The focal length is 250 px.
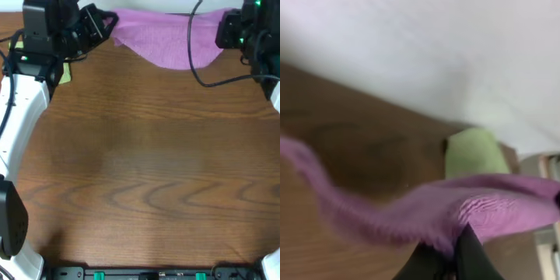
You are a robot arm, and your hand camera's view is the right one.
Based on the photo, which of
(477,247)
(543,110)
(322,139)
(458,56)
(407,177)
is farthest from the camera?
(543,110)

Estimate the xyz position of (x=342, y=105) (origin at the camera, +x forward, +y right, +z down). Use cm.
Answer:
(43.4, -12.6, -5.7)

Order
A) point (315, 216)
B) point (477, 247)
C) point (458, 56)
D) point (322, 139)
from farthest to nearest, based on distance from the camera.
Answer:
point (458, 56) > point (322, 139) > point (315, 216) > point (477, 247)

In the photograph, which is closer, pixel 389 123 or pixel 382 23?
pixel 382 23

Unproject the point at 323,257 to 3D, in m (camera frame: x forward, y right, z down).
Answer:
(0.339, -0.123, 0.152)

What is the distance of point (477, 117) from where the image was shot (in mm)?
691

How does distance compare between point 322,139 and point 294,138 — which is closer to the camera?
point 294,138

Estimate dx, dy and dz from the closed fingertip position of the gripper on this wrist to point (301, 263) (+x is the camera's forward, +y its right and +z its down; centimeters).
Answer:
(22.4, -15.1, 11.5)

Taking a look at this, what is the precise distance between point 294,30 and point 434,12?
7.63 inches

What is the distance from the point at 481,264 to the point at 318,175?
346 mm

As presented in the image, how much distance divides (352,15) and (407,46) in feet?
0.320

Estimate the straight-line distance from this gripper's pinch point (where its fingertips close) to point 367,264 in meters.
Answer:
0.332

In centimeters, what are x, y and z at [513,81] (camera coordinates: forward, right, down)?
(55.3, 21.3, -13.3)

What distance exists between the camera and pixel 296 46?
38.7 cm

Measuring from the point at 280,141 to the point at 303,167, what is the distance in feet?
0.139

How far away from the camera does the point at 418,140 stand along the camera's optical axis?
55.0 centimetres

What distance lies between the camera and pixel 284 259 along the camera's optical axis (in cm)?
30.8

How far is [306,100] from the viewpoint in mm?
389

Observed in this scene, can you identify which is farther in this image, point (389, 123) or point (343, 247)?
point (389, 123)

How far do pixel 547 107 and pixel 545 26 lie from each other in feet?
1.154

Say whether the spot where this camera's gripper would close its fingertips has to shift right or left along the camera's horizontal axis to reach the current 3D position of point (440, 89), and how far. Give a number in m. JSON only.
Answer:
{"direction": "right", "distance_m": 0.036}

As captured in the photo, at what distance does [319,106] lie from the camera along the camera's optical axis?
1.317 ft

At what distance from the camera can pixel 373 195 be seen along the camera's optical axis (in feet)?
1.393

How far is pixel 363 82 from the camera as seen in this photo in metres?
0.481

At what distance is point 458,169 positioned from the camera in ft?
1.933

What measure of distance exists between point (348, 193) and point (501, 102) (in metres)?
0.436

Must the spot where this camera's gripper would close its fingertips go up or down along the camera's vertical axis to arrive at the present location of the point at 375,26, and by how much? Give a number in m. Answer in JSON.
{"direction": "up", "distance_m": 0.197}
